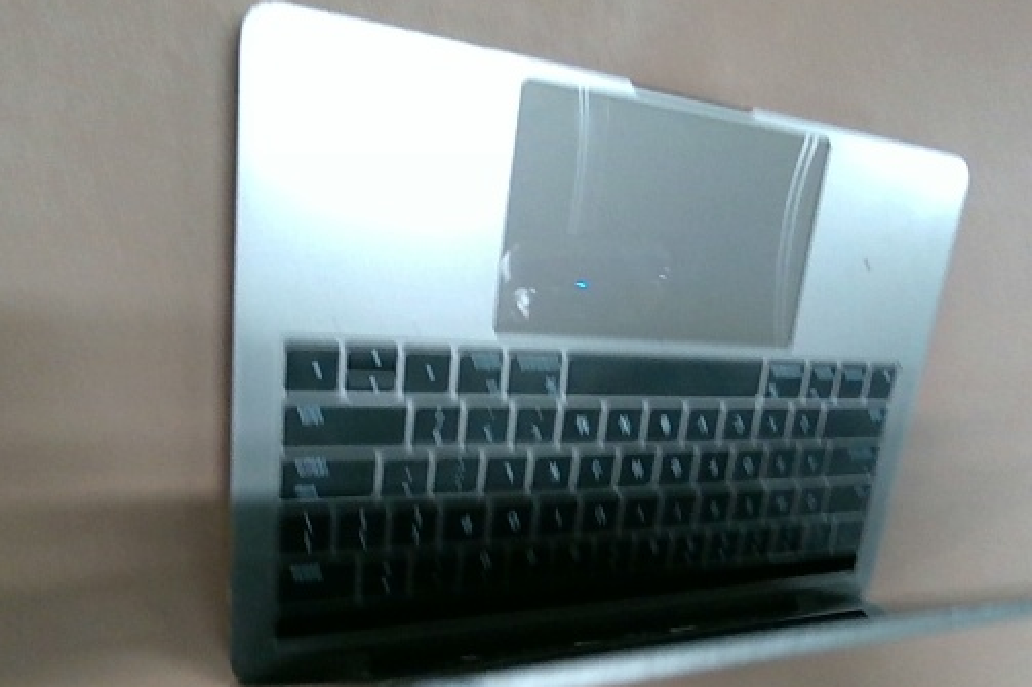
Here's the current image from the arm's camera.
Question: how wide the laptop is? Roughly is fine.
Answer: 225 millimeters

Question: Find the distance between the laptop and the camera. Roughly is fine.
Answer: 295 millimeters

